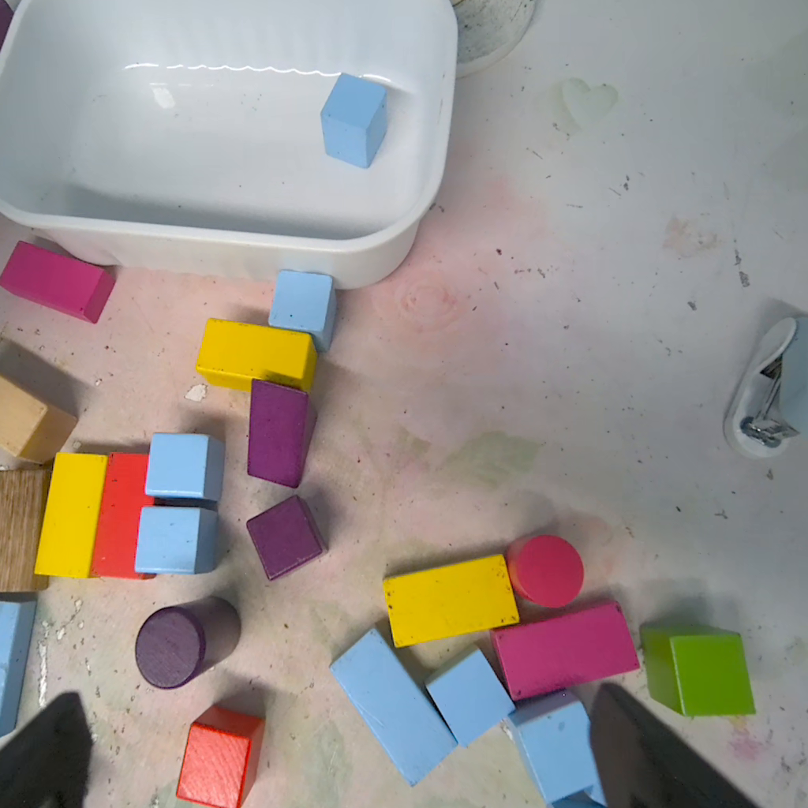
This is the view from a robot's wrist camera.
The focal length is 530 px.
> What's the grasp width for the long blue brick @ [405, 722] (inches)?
About 1 inch.
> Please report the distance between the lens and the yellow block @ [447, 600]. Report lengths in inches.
About 10 inches.
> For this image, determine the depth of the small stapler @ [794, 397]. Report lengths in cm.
About 24 centimetres.
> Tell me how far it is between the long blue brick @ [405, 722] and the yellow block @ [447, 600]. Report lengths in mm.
About 54 millimetres.
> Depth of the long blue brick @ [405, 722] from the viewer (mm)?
About 244 millimetres.
